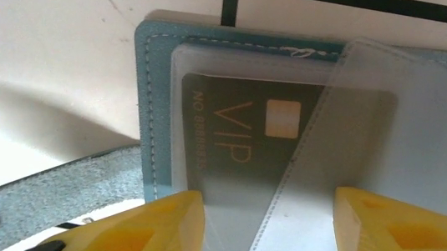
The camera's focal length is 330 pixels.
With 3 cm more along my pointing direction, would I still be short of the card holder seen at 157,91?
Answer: no
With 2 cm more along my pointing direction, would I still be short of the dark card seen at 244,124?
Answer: no
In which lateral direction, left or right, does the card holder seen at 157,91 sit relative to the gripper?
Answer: Looks like left.
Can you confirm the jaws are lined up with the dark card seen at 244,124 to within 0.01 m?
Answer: no
